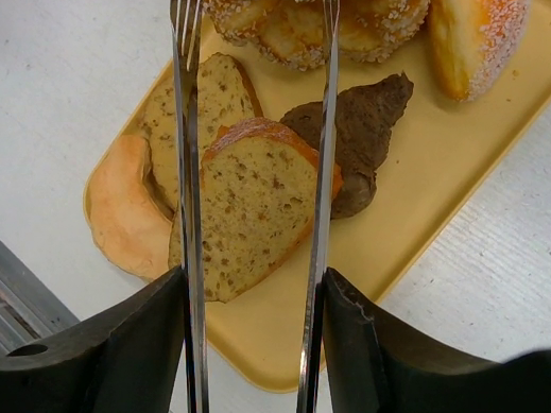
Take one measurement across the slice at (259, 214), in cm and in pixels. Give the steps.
Actual span ≈ 9.0 cm
Edges: (259, 118), (259, 281)
Span in pixels = 281 − 118 = 163 px
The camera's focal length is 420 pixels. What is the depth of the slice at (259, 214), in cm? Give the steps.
Distance from the camera = focal length × actual span ÷ span in pixels = 420 × 9.0 ÷ 163 = 23.2 cm
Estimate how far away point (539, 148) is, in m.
0.249
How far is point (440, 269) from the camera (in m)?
0.262
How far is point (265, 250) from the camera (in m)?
0.225
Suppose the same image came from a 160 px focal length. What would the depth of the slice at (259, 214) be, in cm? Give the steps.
Distance from the camera = focal length × actual span ÷ span in pixels = 160 × 9.0 ÷ 163 = 8.8 cm
